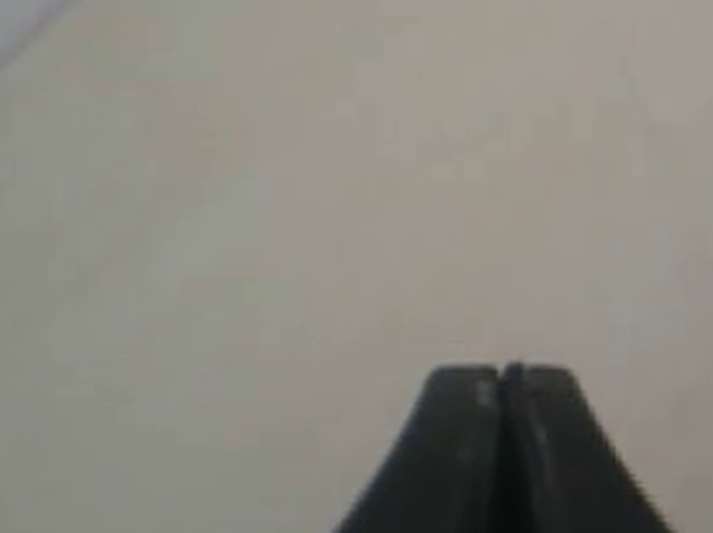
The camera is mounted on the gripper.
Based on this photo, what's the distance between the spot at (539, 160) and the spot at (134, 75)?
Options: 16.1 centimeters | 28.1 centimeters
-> 16.1 centimeters
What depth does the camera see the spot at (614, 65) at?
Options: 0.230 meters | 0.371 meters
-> 0.371 meters
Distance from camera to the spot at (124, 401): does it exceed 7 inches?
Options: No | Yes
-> Yes
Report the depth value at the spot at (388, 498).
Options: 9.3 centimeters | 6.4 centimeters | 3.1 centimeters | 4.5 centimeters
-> 9.3 centimeters
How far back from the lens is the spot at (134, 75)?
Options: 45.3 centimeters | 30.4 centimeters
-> 45.3 centimeters
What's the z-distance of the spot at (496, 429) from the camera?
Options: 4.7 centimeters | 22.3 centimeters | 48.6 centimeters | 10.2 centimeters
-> 10.2 centimeters
